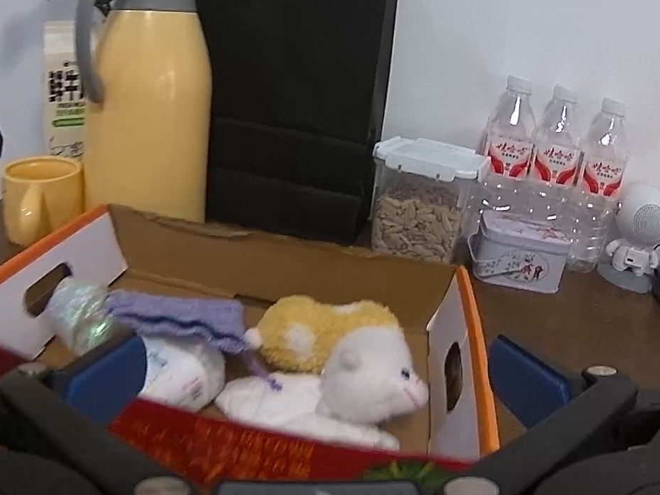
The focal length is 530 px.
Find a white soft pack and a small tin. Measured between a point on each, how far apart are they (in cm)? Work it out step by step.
White soft pack: pixel (184, 370), depth ≈ 30.2 cm
Small tin: pixel (520, 261), depth ≈ 55.4 cm
Offset in the image plane ≈ 30.7 cm
Depth offset = 55.4 - 30.2 = 25.2 cm
Total distance = √(offset in the image plane² + depth offset²) = √(30.7² + 25.2²) = 39.7 cm
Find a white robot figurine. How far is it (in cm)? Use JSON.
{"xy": [640, 233], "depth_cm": 57.7}
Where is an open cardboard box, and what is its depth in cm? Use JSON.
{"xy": [448, 339], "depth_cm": 38.1}
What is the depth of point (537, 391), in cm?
10.6
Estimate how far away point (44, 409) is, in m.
0.072
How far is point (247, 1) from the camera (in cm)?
58.1
